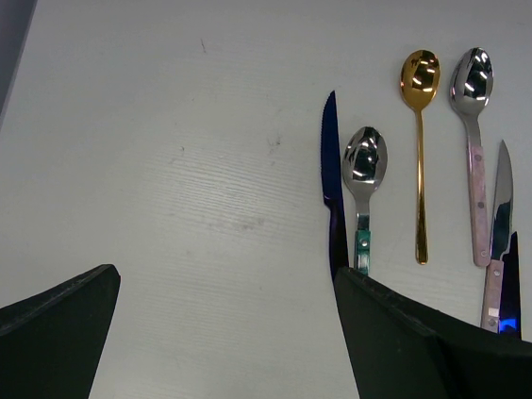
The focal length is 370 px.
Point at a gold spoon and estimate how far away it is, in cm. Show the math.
Pixel: (420, 74)
Edge pixels: (420, 50), (420, 263)
Span in pixels = 263 − 50 = 213 px
Actual span ≈ 20.6 cm
Distance from the camera = focal length × actual span / span in pixels = 370 × 20.6 / 213 = 35.8 cm
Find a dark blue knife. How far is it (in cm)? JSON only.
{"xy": [330, 139], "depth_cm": 36.2}
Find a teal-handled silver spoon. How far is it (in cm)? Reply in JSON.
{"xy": [366, 155], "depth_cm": 33.6}
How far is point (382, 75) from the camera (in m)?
0.37
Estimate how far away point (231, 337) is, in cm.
33.9
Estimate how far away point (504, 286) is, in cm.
33.5
